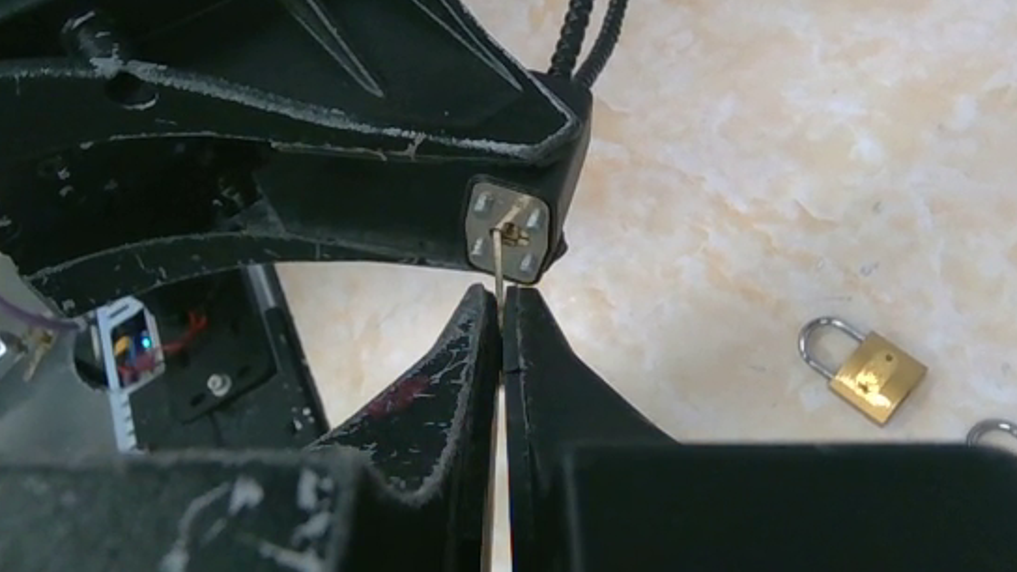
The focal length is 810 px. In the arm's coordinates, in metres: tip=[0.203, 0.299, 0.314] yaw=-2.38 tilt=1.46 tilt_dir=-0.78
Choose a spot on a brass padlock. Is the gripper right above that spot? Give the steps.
Brass padlock: pixel (877, 374)
Spot straight below the gripper: (686, 562)
Gap right in the image: about 0.104 m
Gap up in the image: about 0.077 m
Image right, in the arm's axes = (cos(yaw), sin(yaw)) = (cos(-2.38), sin(-2.38)) = (-0.724, -0.690)
Image up, in the arm's axes = (-sin(yaw), cos(yaw)) = (0.690, -0.724)
Move = gap right * image right + gap up * image up = 0.104 * (-0.724, -0.690) + 0.077 * (0.690, -0.724) = (-0.022, -0.128) m
Target = tip + move = (0.203, 0.299) + (-0.022, -0.128) = (0.181, 0.171) m
Distance to move = sqrt((-0.022)^2 + (-0.128)^2) = 0.130 m
Lined up (within 0.02 m)? 0.130 >= 0.02, so no
